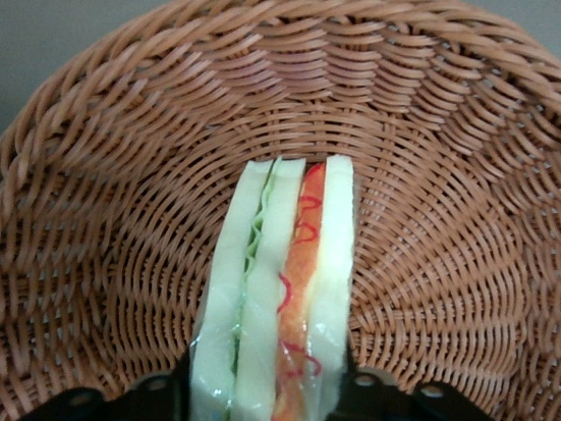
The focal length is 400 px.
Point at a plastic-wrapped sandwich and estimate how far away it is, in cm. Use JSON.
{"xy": [270, 341], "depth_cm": 13.1}
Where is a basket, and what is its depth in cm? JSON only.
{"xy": [500, 255], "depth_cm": 19.5}
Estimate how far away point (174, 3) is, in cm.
13.6
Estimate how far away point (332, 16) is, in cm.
14.0
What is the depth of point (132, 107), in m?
0.155
